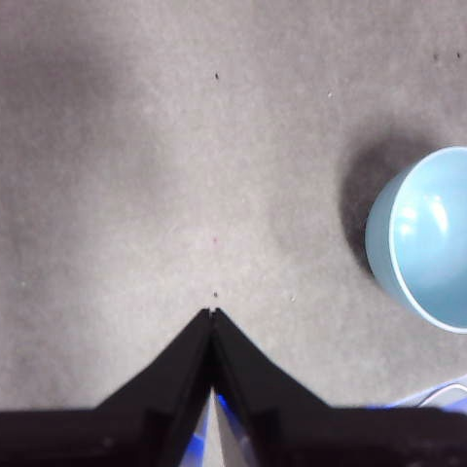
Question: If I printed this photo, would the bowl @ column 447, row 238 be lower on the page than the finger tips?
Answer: no

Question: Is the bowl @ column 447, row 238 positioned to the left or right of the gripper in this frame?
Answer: right

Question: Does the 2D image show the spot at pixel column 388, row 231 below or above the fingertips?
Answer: above

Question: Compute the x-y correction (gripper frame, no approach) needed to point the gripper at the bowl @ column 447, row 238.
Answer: 7.2 inches to the right; 2.1 inches down

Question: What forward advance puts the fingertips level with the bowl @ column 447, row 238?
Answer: ~8.5 inches

